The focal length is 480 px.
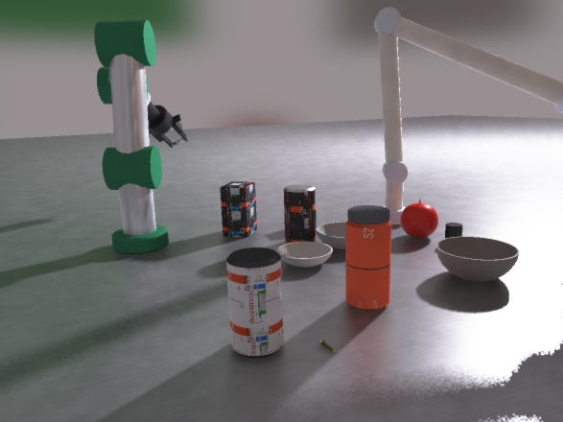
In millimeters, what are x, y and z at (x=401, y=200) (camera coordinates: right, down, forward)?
(289, -24, 1143)

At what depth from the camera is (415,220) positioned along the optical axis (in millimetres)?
1002

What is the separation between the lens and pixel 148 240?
981 mm

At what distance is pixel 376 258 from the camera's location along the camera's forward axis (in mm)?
669

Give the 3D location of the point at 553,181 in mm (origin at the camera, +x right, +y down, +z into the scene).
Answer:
(933, -100, 1624)

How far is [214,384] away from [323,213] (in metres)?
0.799

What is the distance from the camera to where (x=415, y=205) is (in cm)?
102.0

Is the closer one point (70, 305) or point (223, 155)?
point (70, 305)

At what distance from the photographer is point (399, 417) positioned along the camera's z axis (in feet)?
1.514

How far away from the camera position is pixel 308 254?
0.931 meters

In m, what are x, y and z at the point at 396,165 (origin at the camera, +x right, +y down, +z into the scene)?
(0.269, -0.106, 1.108)

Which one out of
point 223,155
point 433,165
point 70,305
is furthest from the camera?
point 223,155

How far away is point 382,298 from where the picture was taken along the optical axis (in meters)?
0.687

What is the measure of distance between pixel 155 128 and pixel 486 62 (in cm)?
82.8

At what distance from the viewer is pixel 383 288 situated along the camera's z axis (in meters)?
0.684

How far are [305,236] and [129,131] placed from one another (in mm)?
417

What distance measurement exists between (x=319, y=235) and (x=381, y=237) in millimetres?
310

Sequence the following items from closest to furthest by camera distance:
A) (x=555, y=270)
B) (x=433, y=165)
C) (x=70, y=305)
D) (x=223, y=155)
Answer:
1. (x=70, y=305)
2. (x=555, y=270)
3. (x=433, y=165)
4. (x=223, y=155)

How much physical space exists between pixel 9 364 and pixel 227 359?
0.872 feet

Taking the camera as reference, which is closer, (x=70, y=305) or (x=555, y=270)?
(x=70, y=305)

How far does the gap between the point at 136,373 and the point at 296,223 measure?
508 millimetres

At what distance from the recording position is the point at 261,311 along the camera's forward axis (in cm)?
55.9
